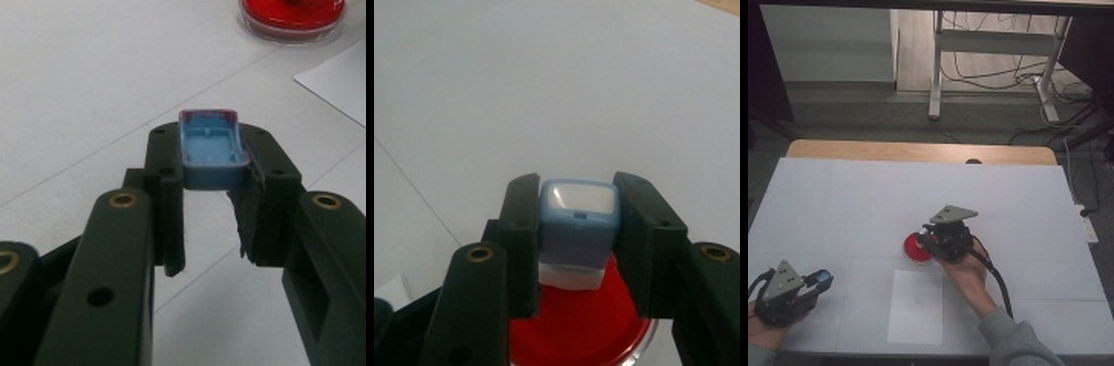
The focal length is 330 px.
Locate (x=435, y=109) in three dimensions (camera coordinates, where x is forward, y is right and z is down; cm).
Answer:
(22.2, -8.2, -5.0)

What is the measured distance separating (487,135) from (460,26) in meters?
0.137

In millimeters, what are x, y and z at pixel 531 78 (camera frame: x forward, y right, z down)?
(240, -18, -76)

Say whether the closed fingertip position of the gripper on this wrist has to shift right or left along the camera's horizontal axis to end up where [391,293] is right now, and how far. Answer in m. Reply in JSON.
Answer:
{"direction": "left", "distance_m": 0.081}

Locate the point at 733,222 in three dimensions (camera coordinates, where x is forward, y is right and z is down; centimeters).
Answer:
(16.9, 8.9, 2.0)

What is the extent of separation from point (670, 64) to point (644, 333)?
19.7 centimetres

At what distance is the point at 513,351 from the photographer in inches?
4.80

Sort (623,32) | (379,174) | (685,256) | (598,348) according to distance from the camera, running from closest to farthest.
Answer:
(685,256) < (598,348) < (379,174) < (623,32)

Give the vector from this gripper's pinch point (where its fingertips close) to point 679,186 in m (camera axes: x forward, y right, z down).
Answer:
(0.070, 0.061, -0.004)

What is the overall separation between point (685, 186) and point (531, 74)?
135 mm

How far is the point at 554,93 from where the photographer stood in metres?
0.230

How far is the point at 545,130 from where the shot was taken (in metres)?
0.209

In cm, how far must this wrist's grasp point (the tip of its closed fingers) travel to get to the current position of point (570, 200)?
2.2

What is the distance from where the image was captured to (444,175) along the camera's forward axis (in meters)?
0.188

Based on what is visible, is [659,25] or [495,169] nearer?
[495,169]

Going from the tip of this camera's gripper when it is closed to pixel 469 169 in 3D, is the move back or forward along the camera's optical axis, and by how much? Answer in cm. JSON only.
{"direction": "forward", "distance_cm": 7.8}

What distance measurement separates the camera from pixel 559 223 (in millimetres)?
88

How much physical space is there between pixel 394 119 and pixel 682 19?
248 millimetres

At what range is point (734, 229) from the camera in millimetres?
167

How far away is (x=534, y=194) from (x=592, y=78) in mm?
170

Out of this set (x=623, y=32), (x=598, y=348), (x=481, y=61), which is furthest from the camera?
(x=623, y=32)

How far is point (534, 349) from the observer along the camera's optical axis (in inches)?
4.82

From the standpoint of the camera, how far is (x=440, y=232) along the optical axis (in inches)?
6.56

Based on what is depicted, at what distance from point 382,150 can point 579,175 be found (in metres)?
0.121

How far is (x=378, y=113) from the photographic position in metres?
0.220

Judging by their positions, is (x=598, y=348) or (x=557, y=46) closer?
(x=598, y=348)

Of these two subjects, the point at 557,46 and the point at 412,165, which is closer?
the point at 412,165
